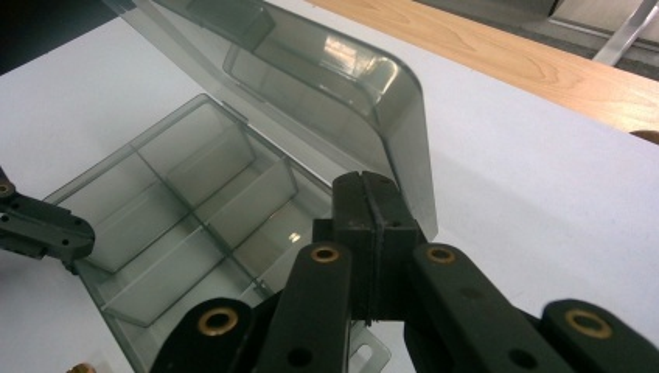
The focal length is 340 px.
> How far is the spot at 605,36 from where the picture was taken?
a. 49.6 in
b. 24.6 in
a.
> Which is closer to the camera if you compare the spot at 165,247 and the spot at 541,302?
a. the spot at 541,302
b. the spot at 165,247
a.
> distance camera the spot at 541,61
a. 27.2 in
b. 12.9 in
b.
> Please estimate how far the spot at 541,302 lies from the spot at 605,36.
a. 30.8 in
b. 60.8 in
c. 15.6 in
b.
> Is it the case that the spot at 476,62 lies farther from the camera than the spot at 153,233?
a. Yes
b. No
a.
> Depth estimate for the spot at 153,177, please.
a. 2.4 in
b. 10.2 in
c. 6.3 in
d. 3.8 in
b.
